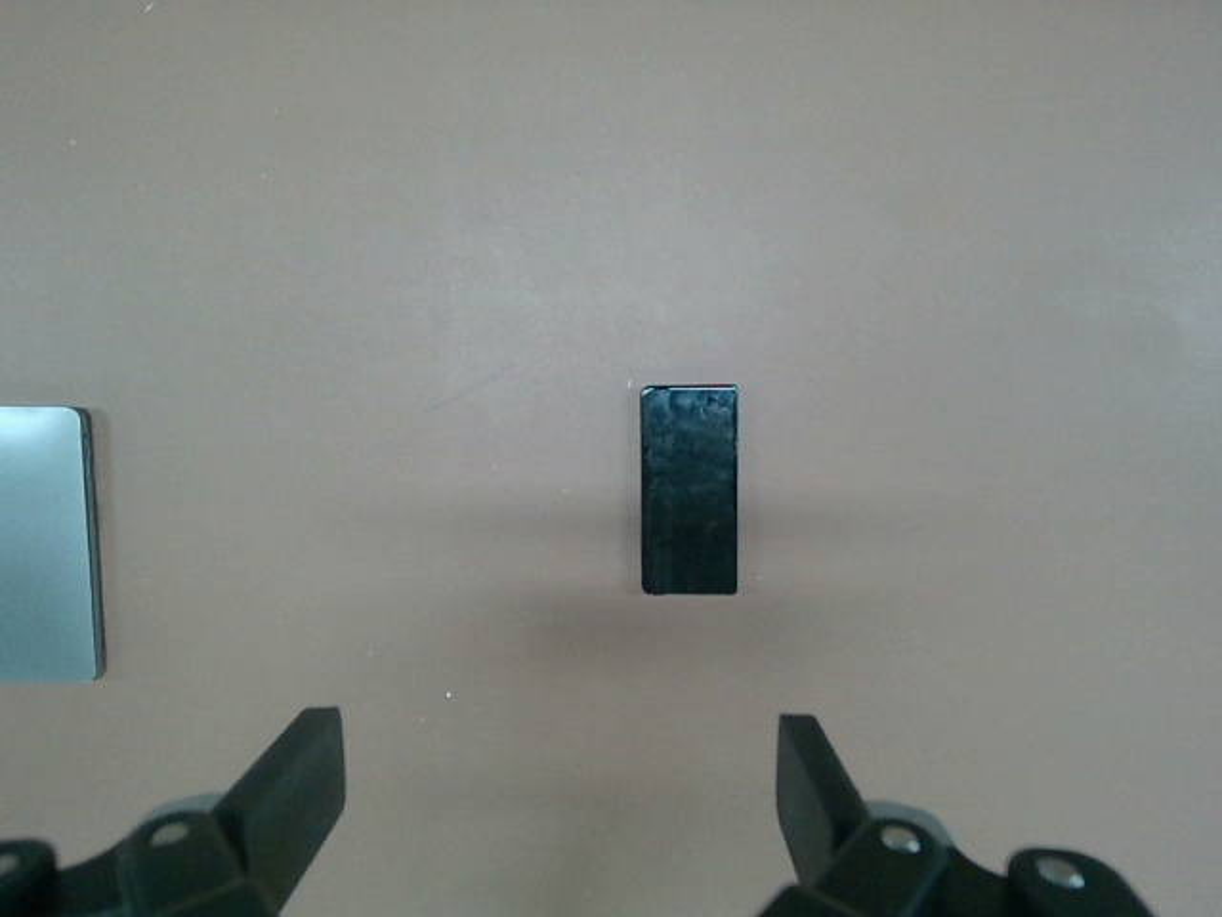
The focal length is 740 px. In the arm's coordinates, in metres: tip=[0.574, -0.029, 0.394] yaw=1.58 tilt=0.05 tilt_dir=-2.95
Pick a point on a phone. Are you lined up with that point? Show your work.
Phone: at (688, 490)
Where the gripper would land: (601, 503)
Error right in the picture ≈ 0.065 m
Error up in the picture ≈ 0.010 m
Picture right, in the arm's axes = (cos(yaw), sin(yaw)) = (cos(1.58), sin(1.58)) = (-0.009, 1.000)
Picture up, in the arm's axes = (-sin(yaw), cos(yaw)) = (-1.000, -0.009)
Move = error right * picture right + error up * picture up = 0.065 * (-0.009, 1.000) + 0.010 * (-1.000, -0.009) = (-0.011, 0.065) m
New position = tip + move = (0.574, -0.029) + (-0.011, 0.065) = (0.563, 0.036) m
Length of the move = sqrt((-0.011)^2 + 0.065^2) = 0.066 m
Lined up (within 0.02 m)? 0.066 >= 0.02, so no
